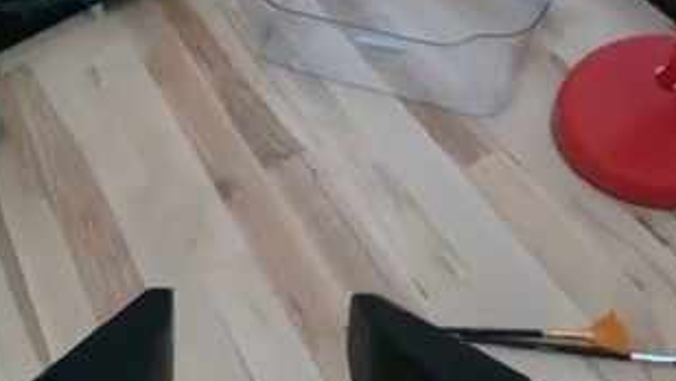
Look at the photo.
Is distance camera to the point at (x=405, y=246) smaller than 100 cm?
Yes.
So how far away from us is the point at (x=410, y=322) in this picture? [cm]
Around 9.5 cm.
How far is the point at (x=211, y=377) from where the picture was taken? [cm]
That's 51.0 cm.
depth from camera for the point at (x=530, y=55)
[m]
Estimated at 0.650 m.
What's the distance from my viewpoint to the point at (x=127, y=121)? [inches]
Depth: 25.3 in.
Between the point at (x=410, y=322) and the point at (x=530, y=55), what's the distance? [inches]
The distance is about 23.2 in.
